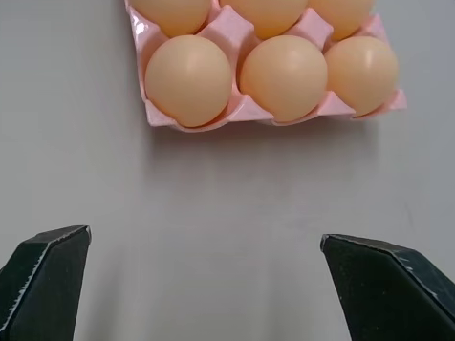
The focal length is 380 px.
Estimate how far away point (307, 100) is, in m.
0.169
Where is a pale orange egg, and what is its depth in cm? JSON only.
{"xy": [188, 74], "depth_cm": 15.6}
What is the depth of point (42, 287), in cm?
6.8
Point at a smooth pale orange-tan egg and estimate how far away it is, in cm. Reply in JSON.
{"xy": [284, 73], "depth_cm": 16.6}
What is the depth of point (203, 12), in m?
0.176
